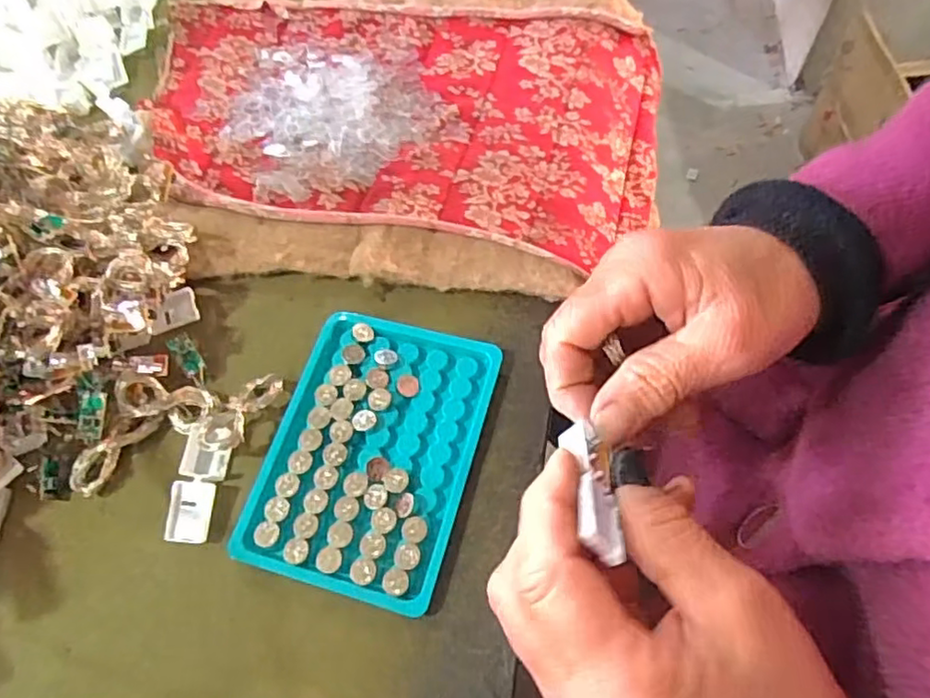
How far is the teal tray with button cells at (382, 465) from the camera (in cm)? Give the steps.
Endpoints: (414, 325), (327, 591)
True size ≈ 13.3 cm
Size in pixels = √((414 − 327)² + (591 − 325)²) = 280 px
Focal length ≈ 640 px
Depth = focal length × true size ÷ size in pixels = 640 × 13.3 ÷ 280 = 30.4 cm
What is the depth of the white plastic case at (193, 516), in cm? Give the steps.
Endpoints: (195, 479), (185, 543)
True size ≈ 3.0 cm
Size in pixels = √((195 − 185)² + (543 − 479)²) = 65 px
Depth = focal length × true size ÷ size in pixels = 640 × 3.0 ÷ 65 = 29.5 cm
